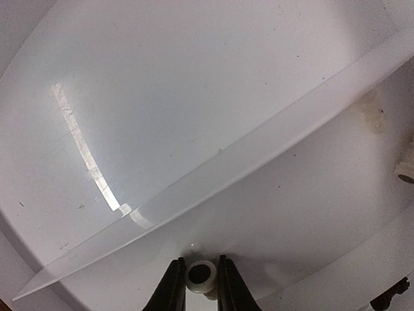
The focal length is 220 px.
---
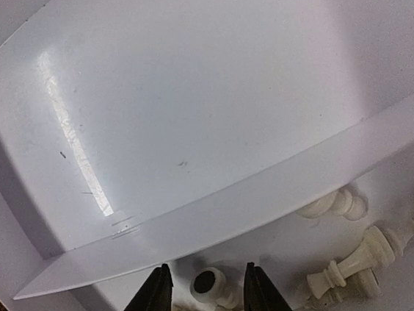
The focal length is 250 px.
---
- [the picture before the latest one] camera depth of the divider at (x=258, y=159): 7.8 cm
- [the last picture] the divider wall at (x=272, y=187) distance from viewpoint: 7.4 cm
